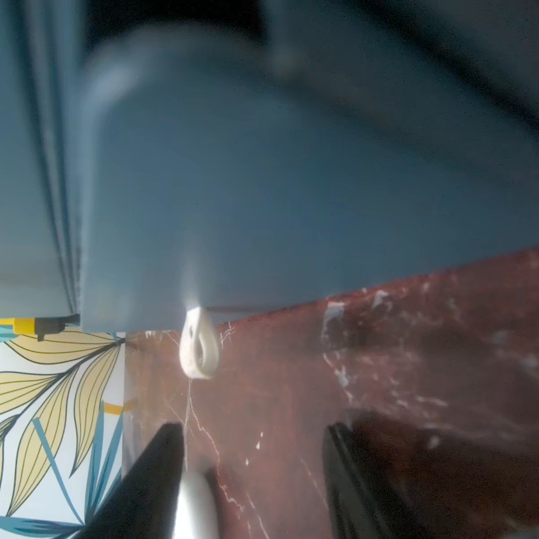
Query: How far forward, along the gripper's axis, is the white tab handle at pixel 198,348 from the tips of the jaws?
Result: 13 mm from the fingertips.
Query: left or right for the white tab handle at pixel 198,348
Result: Left for the white tab handle at pixel 198,348.
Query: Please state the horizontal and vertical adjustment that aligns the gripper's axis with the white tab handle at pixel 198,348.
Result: It's 17 mm left and 22 mm up.
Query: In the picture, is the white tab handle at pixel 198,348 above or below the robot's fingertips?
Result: The white tab handle at pixel 198,348 appears above the robot's fingertips in the picture.
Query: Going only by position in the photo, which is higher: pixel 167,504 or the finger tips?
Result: The finger tips are higher in the photo.
